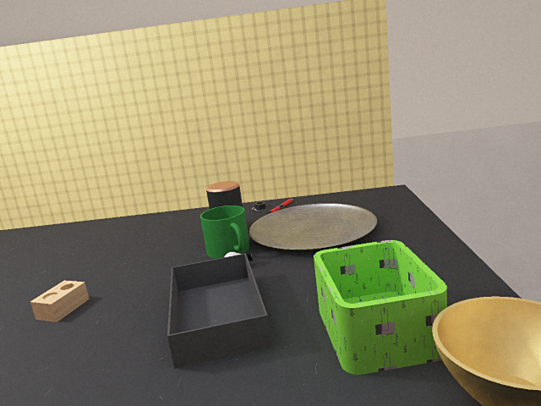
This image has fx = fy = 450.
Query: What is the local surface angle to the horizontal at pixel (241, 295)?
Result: 0°
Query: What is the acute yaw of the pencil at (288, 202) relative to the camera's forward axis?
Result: 35°
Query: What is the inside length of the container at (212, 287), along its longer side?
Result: 0.205 m
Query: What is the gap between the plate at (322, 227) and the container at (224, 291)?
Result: 0.089 m
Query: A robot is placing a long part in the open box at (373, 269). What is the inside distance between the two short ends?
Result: 0.146 m
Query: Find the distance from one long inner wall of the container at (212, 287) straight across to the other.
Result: 0.121 m
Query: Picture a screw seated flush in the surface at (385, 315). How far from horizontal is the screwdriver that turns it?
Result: 0°
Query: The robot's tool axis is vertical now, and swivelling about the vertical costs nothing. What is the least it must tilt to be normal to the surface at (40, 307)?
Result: 89°
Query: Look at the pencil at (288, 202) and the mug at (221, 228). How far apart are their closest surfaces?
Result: 0.151 m
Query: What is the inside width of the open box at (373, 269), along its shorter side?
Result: 0.111 m
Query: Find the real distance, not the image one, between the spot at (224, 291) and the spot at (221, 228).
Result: 0.153 m
